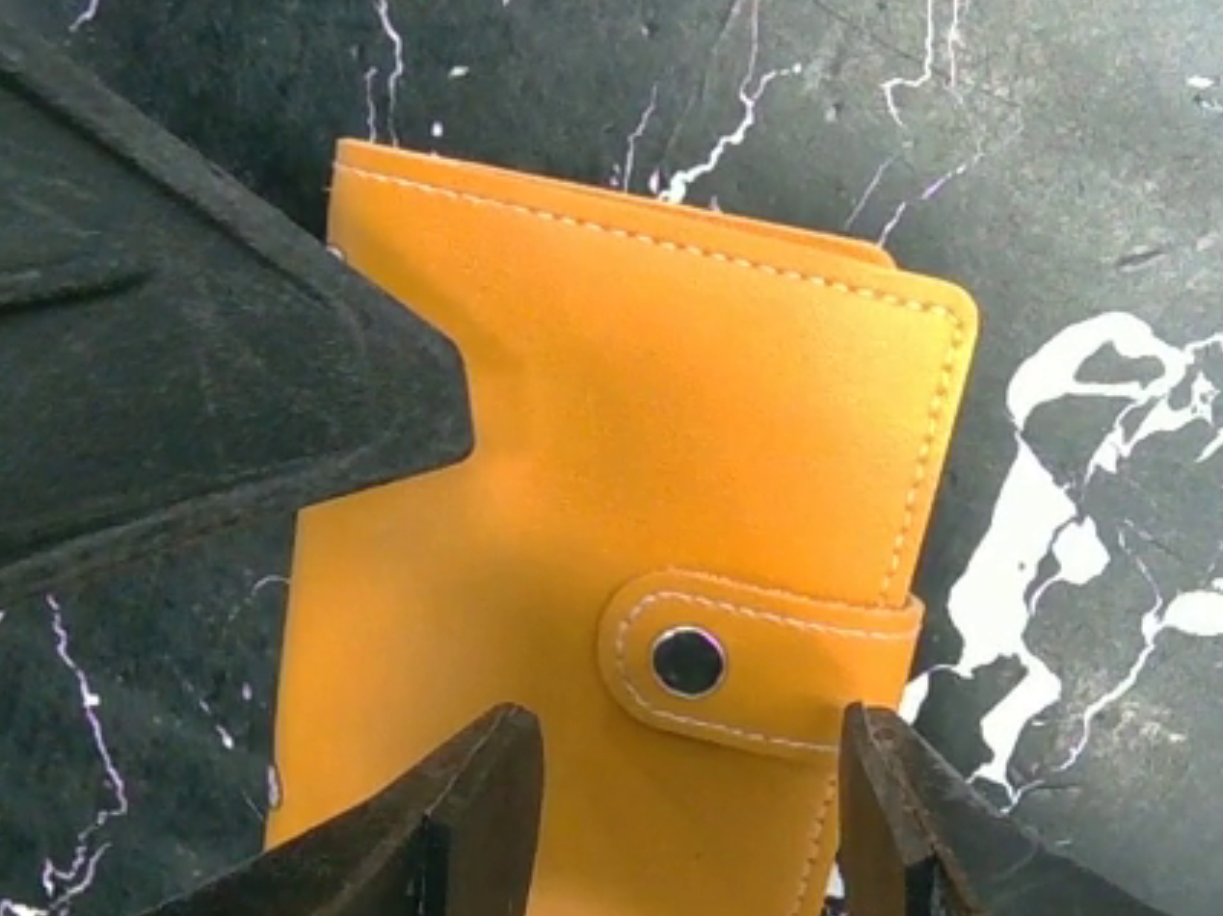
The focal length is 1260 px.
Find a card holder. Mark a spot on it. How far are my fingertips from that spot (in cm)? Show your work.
Where the fingertips would meet: pixel (678, 736), depth ≈ 14.9 cm
Card holder: pixel (646, 518), depth ≈ 15.6 cm
Ahead = object depth − fingertip depth = 15.6 − 14.9 = 0.7 cm
Right of the fingertips ≈ -0.4 cm
Down from the fingertips ≈ -2.6 cm
Total distance = √(ahead² + right² + down²) = √(0.7² + (-0.4)² + (-2.6)²) = 2.7 cm
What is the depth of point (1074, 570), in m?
0.168
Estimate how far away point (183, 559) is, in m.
0.180
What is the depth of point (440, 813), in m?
0.105
